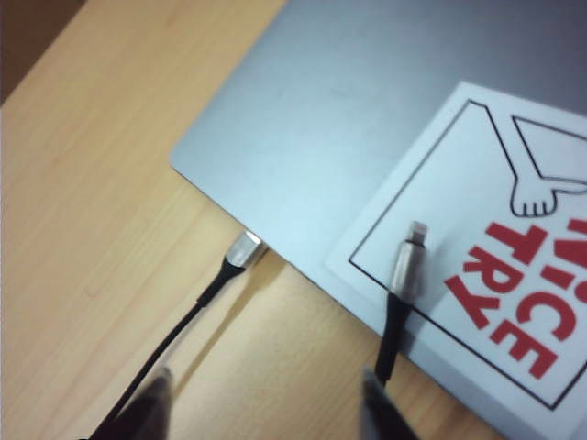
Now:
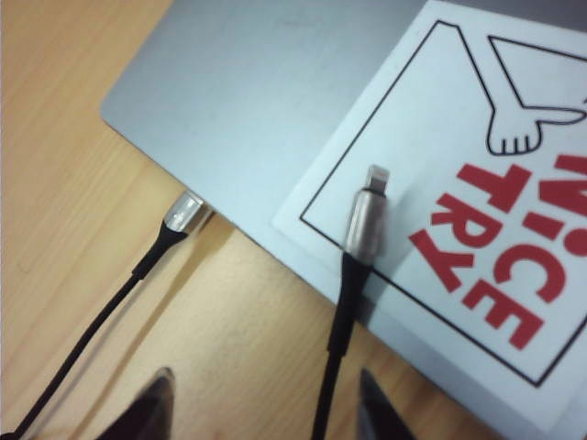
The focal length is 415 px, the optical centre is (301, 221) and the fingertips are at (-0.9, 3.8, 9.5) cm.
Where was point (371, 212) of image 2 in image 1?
[413, 260]
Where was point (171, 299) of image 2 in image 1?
[229, 324]
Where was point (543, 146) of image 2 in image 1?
[558, 210]
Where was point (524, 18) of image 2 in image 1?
[542, 103]
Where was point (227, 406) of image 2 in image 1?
[278, 421]
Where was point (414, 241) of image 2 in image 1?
[448, 285]
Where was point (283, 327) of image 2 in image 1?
[330, 353]
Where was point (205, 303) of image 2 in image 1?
[260, 330]
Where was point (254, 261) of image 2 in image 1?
[304, 294]
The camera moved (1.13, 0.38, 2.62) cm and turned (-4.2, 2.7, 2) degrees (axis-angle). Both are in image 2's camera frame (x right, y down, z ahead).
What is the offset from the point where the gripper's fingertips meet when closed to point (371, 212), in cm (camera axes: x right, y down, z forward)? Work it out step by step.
Match in image 1: (413, 260)
Lens distortion: small, but the shift is too small to rely on once the turn is undone
Depth by eye: about 11.0 cm
Right of the camera = (x - centre x) * depth / focal length = (371 - 301) * 11.0 / 415 = 1.9 cm
Down from the camera = (y - centre y) * depth / focal length = (212 - 221) * 11.0 / 415 = -0.2 cm
From the fingertips = (right, down, depth) - fingertips = (1.9, -0.2, 11.0) - (-0.9, 3.8, 9.5) = (2.8, -4.0, 1.5) cm
Between the fingers? no
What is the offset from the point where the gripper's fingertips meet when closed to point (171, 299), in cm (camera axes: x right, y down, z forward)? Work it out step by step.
Match in image 1: (229, 324)
Lens distortion: small
Corrected for the turn = (229, 324) rotated by (4.2, -2.7, -2) degrees = (213, 296)
Disparity in x = 213 - 171 = 42 px
Pixels from centre = 213 - 301 = -88 px
Depth = (focal length * move right - pixels from centre * move ahead) / disparity = (415 * 1.13 - (-88) * 2.62) / 42 = (468.95 - (-230.56)) / 42 = 699.51 / 42 = 16.7 cm
Right of the camera = (x - centre x) * depth / focal length = (171 - 301) * 16.7 / 415 = -5.2 cm
Down from the camera = (y - centre y) * depth / focal length = (299 - 221) * 16.7 / 415 = 3.1 cm
From the fingertips = (right, down, depth) - fingertips = (-5.2, 3.1, 16.7) - (-0.9, 3.8, 9.5) = (-4.3, -0.7, 7.2) cm
Between the fingers? no
